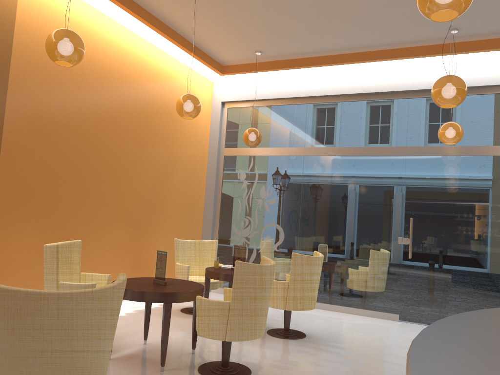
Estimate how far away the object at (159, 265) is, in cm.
419.4
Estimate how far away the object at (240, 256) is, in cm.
572.7
